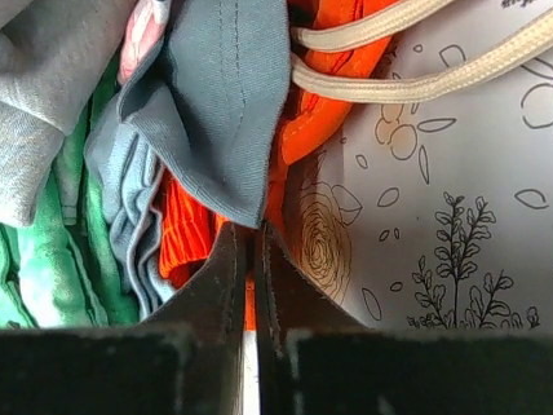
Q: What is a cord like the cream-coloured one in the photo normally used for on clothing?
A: It is normally used as a drawstring to tighten a waistband or hood.
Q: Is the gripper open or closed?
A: The gripper looks closed, with its two dark fingers close together.
Q: What is the true 3D distance from the grey-blue cloth at column 216, row 60 to the surface at column 18, row 53?
A: Around 0.094 metres.
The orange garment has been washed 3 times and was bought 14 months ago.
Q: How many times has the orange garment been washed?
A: The orange garment has been washed 3 times.
Q: Distance of the surface at column 407, row 370 relative to the surface at column 80, row 177?
A: Close to 0.220 metres.
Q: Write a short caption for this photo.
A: Gripper over a pile of colourful clothes
Q: How much depth separates the grey-blue cloth at column 216, row 60 from the surface at column 18, row 53?
A: Something like 0.042 metres.
